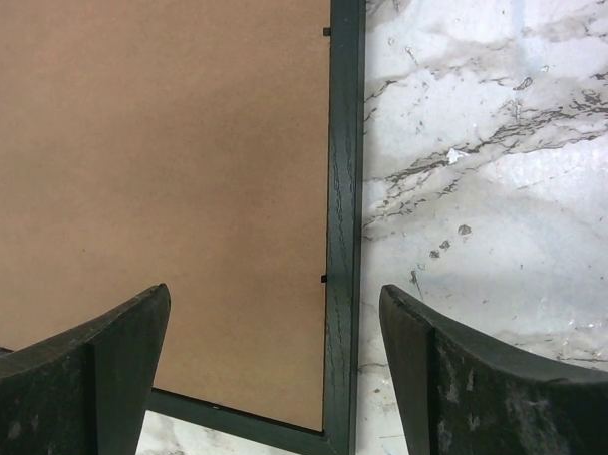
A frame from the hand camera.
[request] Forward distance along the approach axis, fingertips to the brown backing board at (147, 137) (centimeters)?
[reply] 14.5
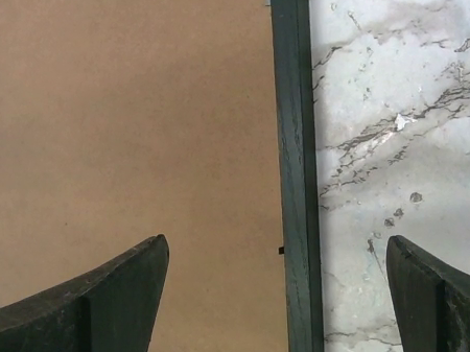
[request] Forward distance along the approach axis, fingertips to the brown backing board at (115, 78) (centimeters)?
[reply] 15.5
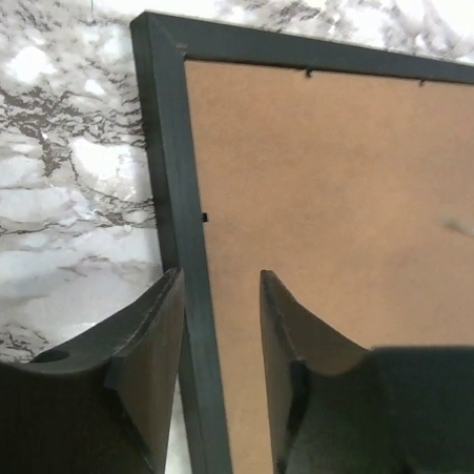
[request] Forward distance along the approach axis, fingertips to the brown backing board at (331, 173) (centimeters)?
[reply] 9.8
